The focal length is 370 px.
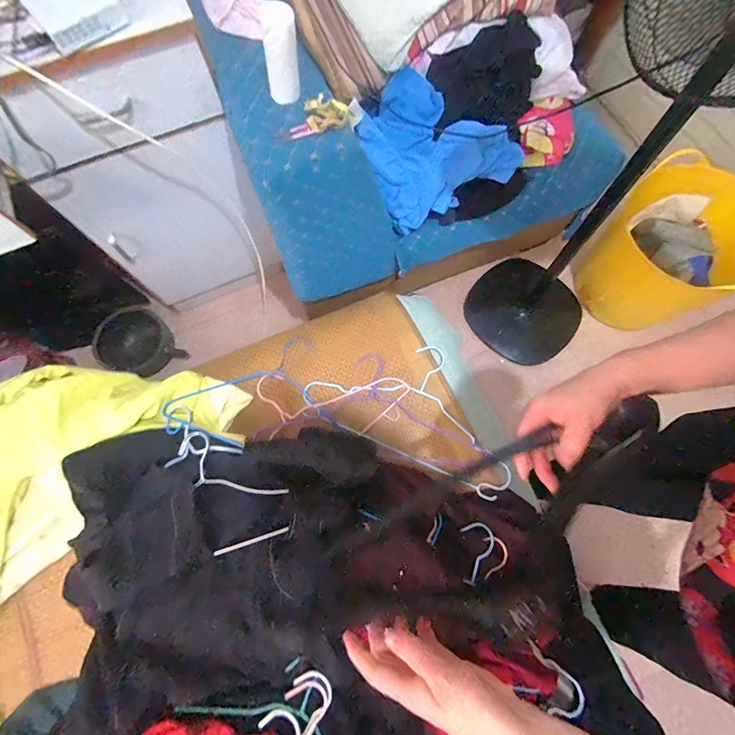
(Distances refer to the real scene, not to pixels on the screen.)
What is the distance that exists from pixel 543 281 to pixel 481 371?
427 millimetres

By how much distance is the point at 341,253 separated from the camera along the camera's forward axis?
35.43 inches

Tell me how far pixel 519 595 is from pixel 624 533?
28.48 inches

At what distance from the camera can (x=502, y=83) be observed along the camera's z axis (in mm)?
982

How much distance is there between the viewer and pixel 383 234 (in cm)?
92.2

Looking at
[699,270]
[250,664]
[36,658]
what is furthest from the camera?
[699,270]

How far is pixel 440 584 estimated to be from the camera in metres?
0.653

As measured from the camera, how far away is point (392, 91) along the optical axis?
3.195ft

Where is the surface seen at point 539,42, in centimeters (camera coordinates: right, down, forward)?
(43.9, -83.0, 94.4)

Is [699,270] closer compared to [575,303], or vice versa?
[699,270]

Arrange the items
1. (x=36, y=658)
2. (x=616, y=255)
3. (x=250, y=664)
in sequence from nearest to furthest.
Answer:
(x=250, y=664)
(x=36, y=658)
(x=616, y=255)

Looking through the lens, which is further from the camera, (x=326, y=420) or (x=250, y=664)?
(x=326, y=420)

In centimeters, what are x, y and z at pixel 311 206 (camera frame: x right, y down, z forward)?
(-11.4, -32.8, 75.0)

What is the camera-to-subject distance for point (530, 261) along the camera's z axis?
1355 mm

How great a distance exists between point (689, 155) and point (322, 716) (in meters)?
1.595

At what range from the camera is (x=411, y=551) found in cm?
66.5

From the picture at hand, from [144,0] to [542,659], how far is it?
1.260m

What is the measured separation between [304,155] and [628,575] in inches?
56.29

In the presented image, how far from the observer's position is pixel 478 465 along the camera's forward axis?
0.719 m

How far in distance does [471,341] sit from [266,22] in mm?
992

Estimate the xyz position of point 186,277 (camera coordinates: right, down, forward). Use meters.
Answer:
(-0.602, -0.299, 1.230)

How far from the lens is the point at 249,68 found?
70.0 cm
